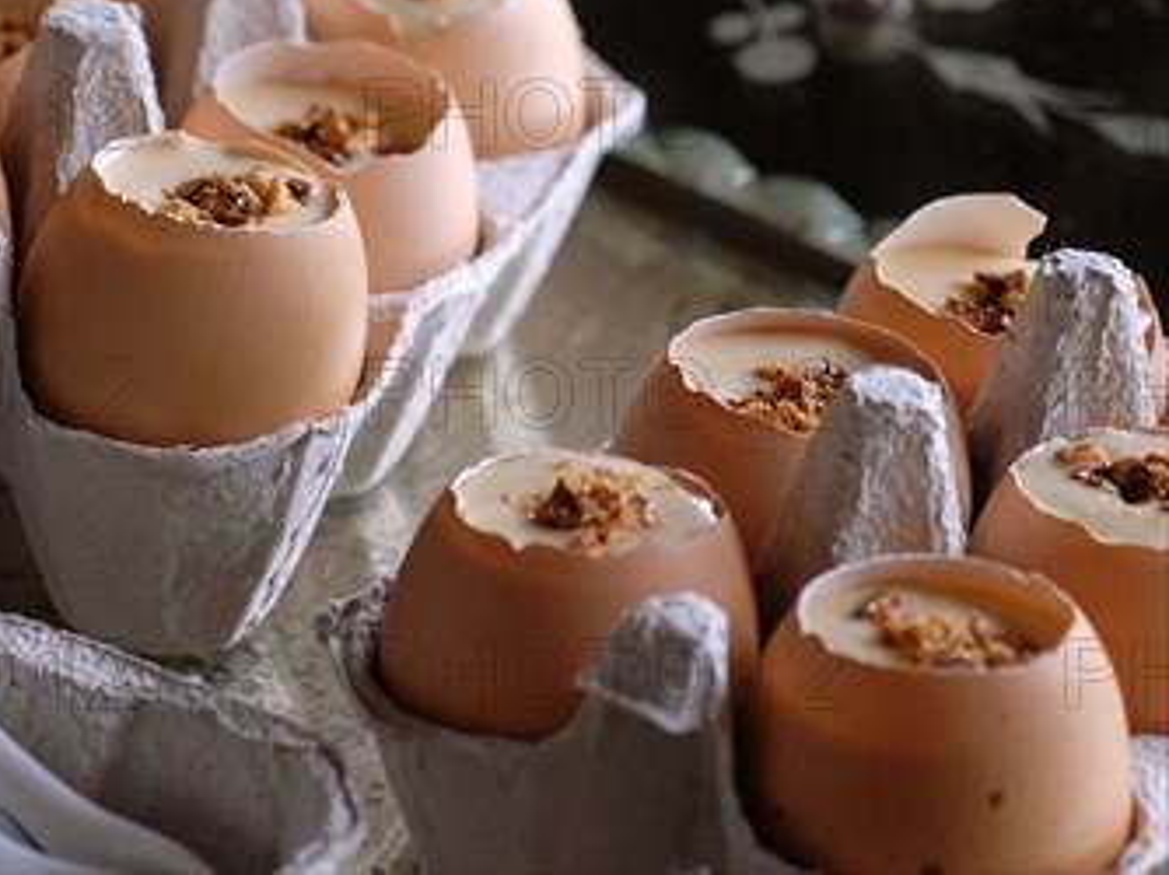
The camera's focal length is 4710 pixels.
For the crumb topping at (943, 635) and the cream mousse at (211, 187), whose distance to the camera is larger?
The cream mousse lies farther out.
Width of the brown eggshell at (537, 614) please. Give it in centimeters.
4.5 centimeters wide.
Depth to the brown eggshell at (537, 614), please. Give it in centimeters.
About 55.8 centimeters.
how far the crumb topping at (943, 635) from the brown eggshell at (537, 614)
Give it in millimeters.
It's about 48 millimeters.
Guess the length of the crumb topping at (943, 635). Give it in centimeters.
Somewhere around 2.0 centimeters.
